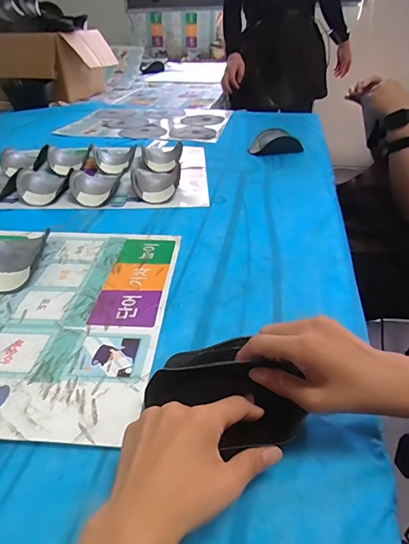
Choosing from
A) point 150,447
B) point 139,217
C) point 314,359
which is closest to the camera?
point 150,447

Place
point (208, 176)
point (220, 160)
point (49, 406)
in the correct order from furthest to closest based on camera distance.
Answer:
point (220, 160) > point (208, 176) > point (49, 406)

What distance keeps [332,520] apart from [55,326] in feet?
1.17

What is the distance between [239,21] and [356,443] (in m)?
2.05

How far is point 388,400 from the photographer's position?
294 millimetres

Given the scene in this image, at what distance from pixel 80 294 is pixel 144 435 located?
0.29 metres

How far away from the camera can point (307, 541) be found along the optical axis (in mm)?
280

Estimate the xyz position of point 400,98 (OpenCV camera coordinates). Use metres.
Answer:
(0.420, -0.371, 0.808)

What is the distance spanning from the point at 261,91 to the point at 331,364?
196.0 centimetres

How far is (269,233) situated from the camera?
0.66 meters

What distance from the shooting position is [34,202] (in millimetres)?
785

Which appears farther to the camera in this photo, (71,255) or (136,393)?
(71,255)

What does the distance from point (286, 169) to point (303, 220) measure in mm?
297

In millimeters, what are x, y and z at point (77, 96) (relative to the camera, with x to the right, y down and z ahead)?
(-615, -849, 1830)

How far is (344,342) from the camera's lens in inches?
12.02

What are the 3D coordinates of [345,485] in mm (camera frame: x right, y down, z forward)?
(117, 178, 315)

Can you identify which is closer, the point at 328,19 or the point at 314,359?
the point at 314,359

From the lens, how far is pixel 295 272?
56.4 centimetres

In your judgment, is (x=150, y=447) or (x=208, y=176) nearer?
(x=150, y=447)

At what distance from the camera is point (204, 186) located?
0.86 m

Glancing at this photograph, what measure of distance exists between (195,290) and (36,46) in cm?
155.4

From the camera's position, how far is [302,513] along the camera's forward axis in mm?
295

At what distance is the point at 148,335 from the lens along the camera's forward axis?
456mm
